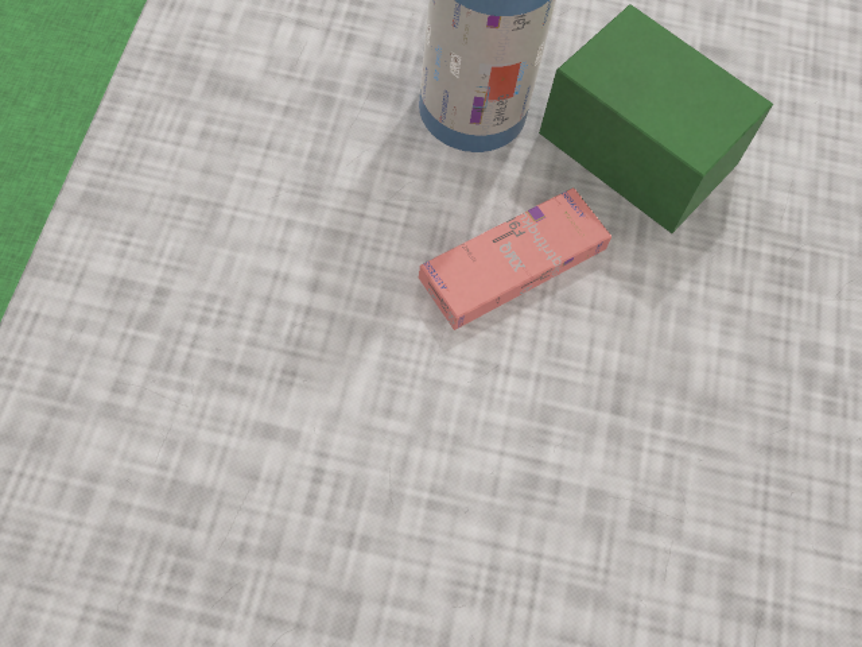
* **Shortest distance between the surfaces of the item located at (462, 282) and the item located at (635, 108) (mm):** 22
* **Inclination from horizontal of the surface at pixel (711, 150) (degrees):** 0
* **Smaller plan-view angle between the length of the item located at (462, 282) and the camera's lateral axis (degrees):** 32
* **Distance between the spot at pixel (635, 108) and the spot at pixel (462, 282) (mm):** 118
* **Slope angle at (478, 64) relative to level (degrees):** 90
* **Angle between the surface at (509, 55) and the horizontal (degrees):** 90
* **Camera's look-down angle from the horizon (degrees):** 64
